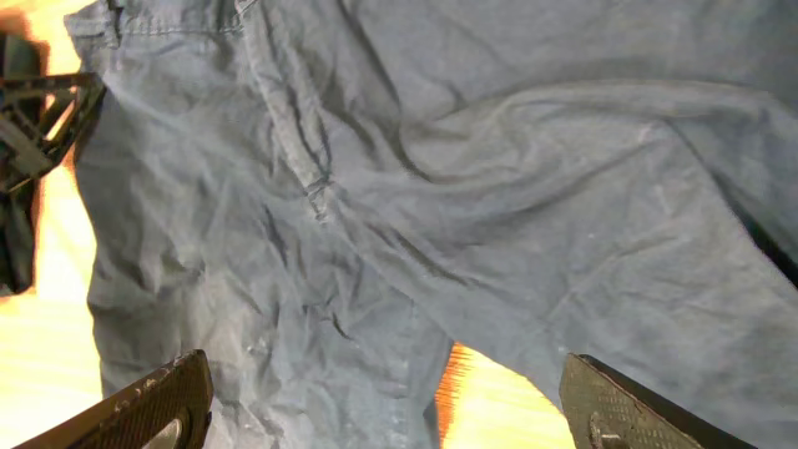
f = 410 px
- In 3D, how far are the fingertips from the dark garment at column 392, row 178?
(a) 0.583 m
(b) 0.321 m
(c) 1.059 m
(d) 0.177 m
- d
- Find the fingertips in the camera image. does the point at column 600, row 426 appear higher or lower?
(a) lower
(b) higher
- a
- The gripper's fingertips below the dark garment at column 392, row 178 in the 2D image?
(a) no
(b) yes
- b
